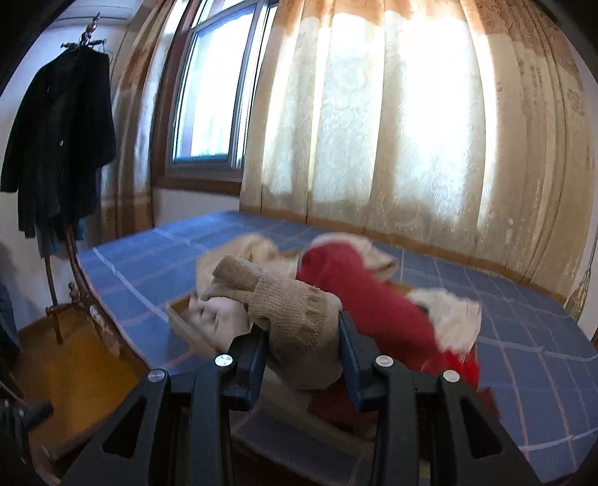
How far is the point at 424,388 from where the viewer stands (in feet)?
0.200

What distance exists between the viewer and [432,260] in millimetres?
513

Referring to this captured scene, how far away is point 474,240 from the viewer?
0.467 metres

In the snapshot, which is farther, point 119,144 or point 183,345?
point 119,144

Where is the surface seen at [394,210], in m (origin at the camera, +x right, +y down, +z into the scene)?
(0.241, -0.122, 0.554)

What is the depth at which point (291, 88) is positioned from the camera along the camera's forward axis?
541 mm

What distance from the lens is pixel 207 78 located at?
32.94 inches

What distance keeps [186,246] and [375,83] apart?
1.972 feet

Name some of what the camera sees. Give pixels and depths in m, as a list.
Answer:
- blue checked cloth [156, 262]: 0.353 m

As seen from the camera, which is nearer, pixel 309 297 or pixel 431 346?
pixel 309 297

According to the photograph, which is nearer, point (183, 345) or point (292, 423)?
point (292, 423)

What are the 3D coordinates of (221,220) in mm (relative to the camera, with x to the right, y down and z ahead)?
(-238, -112, 648)

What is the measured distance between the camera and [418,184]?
0.498 metres

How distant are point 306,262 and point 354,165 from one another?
0.469 m

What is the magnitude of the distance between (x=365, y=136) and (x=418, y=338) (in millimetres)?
533

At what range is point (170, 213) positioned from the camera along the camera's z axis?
107.8 cm

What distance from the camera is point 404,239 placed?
56.8 cm

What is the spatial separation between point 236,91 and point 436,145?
804 mm
